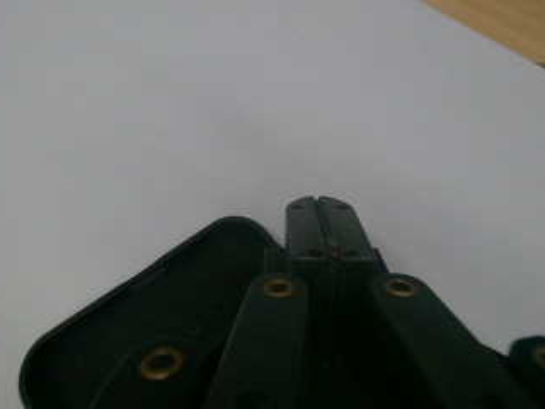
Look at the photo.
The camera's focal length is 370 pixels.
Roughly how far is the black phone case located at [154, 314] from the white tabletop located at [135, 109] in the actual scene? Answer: Roughly 3.2 inches
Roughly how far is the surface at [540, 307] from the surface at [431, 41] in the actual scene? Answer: Roughly 5.1 inches
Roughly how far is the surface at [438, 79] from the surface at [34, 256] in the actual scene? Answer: Roughly 7.0 inches
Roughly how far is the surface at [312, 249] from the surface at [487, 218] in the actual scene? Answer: Roughly 3.7 inches
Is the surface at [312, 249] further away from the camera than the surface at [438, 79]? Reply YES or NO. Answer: NO
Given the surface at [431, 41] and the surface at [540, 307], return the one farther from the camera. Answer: The surface at [431, 41]
